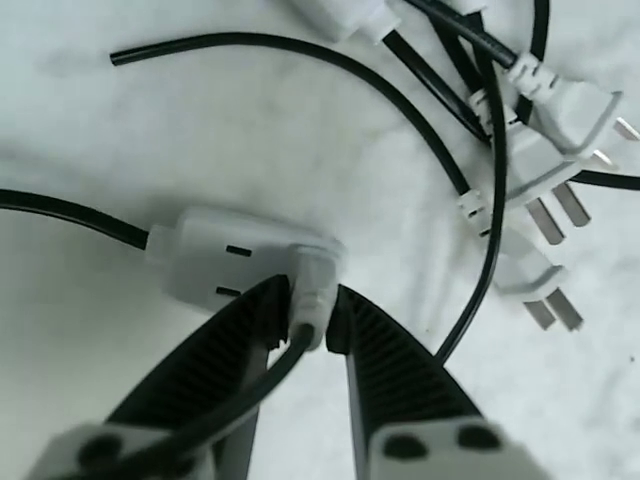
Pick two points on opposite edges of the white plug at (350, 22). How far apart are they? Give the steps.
Real size ≈ 2.5 cm
Endpoints: (311, 22), (400, 22)
Apparent size = 400 - 311 = 89 px
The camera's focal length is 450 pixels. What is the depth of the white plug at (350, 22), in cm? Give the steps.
Depth = focal length · real size / apparent size = 450 · 2.5 / 89 = 12.6 cm
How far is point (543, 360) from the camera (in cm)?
14.7
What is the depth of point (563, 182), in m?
0.14
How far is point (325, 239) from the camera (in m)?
0.13
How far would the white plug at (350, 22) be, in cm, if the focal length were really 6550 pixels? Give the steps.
Depth = focal length · real size / apparent size = 6550 · 2.5 / 89 = 184.0 cm
